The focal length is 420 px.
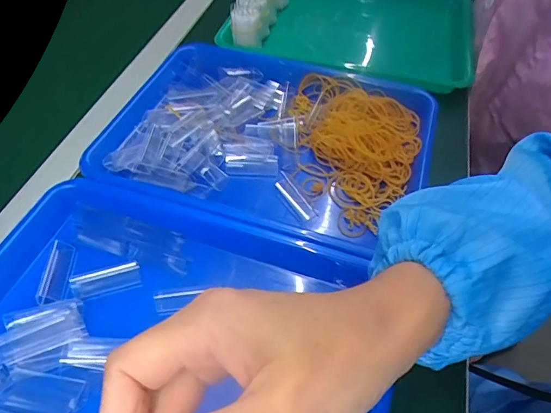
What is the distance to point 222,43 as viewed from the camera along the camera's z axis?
1.814 feet

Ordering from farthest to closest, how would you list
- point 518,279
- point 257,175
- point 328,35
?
point 328,35, point 257,175, point 518,279

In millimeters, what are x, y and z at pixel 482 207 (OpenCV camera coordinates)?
(112, 1, 229)

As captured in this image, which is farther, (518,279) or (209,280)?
(209,280)

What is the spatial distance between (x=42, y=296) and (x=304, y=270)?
0.703 feet

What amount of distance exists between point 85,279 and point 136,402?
22.3cm

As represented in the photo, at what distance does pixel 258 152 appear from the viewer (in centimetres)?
44.2

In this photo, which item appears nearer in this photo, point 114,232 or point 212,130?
point 114,232

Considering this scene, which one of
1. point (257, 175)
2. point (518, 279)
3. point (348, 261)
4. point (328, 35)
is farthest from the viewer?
point (328, 35)

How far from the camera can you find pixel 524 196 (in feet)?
0.77

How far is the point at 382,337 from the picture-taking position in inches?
6.62

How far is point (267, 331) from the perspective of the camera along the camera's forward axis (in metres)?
0.16

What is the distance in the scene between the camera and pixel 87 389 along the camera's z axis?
0.976 ft

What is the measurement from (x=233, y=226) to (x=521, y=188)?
21.9 cm

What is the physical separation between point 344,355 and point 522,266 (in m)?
0.10

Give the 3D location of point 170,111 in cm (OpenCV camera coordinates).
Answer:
(-11.4, -10.3, 45.6)

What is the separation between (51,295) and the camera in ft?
1.11

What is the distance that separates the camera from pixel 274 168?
0.44 meters

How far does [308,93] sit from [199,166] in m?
0.17

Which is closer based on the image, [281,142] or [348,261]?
[348,261]

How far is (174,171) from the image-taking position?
415 millimetres

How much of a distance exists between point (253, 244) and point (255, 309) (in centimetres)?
20.7

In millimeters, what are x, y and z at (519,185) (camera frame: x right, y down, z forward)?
(138, -12, 239)
